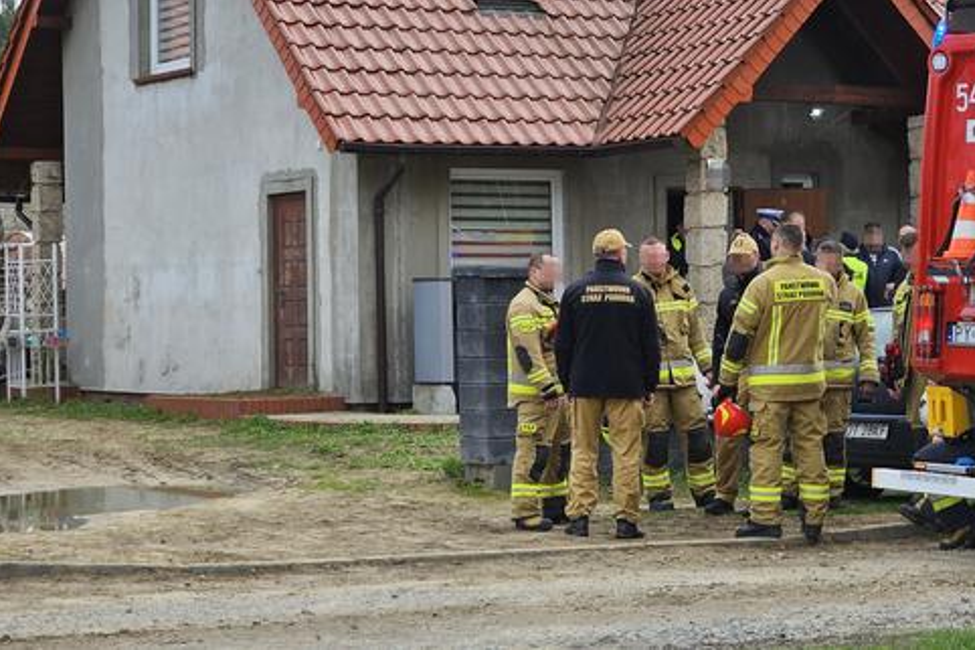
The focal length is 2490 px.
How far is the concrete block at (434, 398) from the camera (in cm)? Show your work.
Edges: (412, 400), (456, 400)
Actual size ≈ 39.5 cm
Size in pixels = 456 - 412 = 44 px
Depth = focal length × actual size / size in pixels = 2490 × 39.5 / 44 = 2235.3 cm
